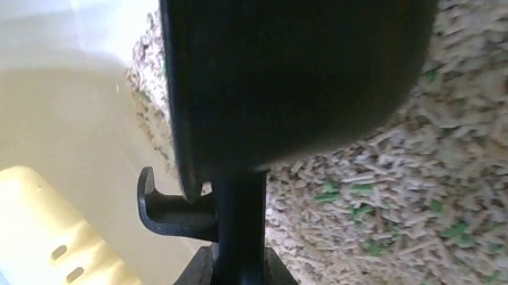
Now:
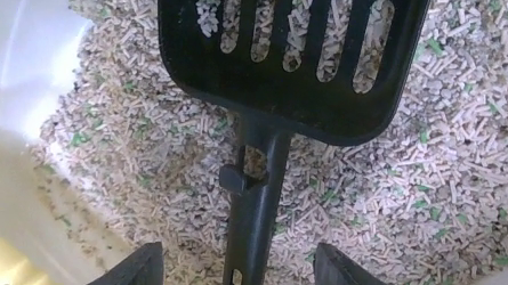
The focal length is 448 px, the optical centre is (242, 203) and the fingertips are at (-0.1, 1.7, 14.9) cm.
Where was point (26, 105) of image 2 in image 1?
[109, 27]
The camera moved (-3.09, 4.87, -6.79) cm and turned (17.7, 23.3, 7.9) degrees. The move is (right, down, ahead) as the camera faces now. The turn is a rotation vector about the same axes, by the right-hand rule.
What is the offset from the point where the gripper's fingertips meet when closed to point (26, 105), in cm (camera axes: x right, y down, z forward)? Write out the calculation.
In image 1: (109, 27)
Lens distortion: small
Corrected for the turn = (109, 27) rotated by (-17.7, -23.3, -7.9) degrees = (-131, 188)
Shift in x = -131 - 26 = -157 px
Pixels from centre = -131 - 242 = -373 px
Depth = (focal length * move right - pixels from centre * move ahead) / shift = (448 * (-3.09) - (-373) * (-6.79)) / (-157) = (-1384.32 - 2532.67) / (-157) = -3916.99 / (-157) = 24.9 cm
Right of the camera = (x - centre x) * depth / focal length = (26 - 242) * 24.9 / 448 = -12.0 cm
Down from the camera = (y - centre y) * depth / focal length = (105 - 203) * 24.9 / 448 = -5.4 cm
From the fingertips = (right, down, depth) - fingertips = (-12.0, -5.4, 24.9) - (-0.1, 1.7, 14.9) = (-11.9, -7.1, 10.0) cm
If I closed now, would that point be between the fingertips? no
